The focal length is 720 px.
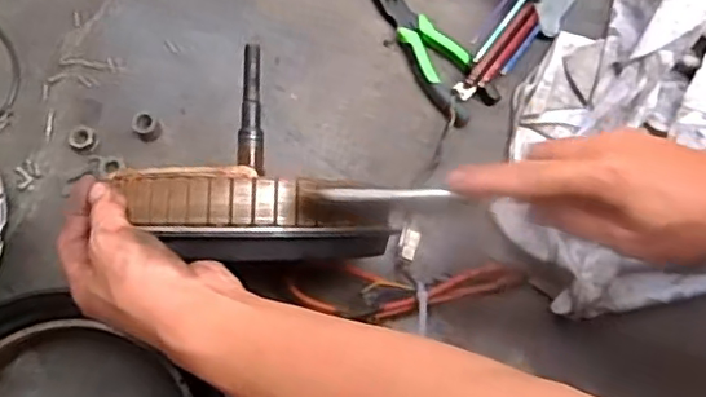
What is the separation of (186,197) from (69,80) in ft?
1.06

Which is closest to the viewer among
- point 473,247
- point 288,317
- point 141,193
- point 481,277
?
point 288,317

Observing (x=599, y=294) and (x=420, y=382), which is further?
(x=599, y=294)

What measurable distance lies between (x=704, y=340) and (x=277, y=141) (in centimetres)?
41.8

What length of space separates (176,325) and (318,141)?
0.32m

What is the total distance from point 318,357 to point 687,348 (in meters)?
0.42

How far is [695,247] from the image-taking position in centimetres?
41.0

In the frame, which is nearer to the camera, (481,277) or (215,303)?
(215,303)

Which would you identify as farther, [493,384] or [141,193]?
[141,193]

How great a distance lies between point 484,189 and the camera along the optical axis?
1.406 ft

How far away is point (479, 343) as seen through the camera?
0.64 m

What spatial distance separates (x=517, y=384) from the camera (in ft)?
1.02

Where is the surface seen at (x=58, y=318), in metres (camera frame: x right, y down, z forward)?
(-0.235, 0.095, 0.579)

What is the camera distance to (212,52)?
27.49 inches

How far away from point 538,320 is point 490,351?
0.05 metres

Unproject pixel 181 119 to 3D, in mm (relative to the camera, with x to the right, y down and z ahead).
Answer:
(-163, -75, 677)

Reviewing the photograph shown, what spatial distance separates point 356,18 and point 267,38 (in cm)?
9.3

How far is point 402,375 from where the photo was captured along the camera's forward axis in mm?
328

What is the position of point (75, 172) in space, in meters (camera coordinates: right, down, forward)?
(-0.256, -0.024, 0.661)

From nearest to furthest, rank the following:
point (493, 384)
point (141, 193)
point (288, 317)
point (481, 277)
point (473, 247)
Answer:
1. point (493, 384)
2. point (288, 317)
3. point (141, 193)
4. point (481, 277)
5. point (473, 247)

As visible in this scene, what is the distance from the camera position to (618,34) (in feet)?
2.28

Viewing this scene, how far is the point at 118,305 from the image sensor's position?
40.2cm

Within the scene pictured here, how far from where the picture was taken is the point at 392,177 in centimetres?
67.7
